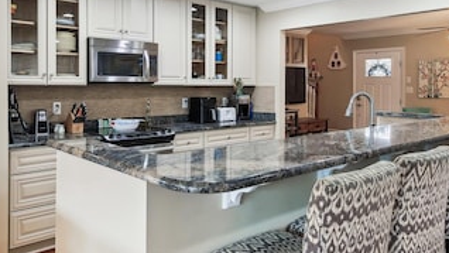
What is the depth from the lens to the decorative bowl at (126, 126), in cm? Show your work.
Edge pixels: (110, 121), (142, 121)
Actual size parallel to the image plane ≈ 31.2 cm
Size in the image = 142 - 110 = 32 px
Focal length ≈ 400 px
Distance from the camera = focal length * actual size / size in the image = 400 * 31.2 / 32 = 390.0 cm
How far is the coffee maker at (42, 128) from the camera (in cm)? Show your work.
Edge pixels: (41, 108), (41, 143)
Actual size parallel to the image plane ≈ 30.2 cm
Size in the image = 143 - 108 = 35 px
Distance from the camera = focal length * actual size / size in the image = 400 * 30.2 / 35 = 345.1 cm
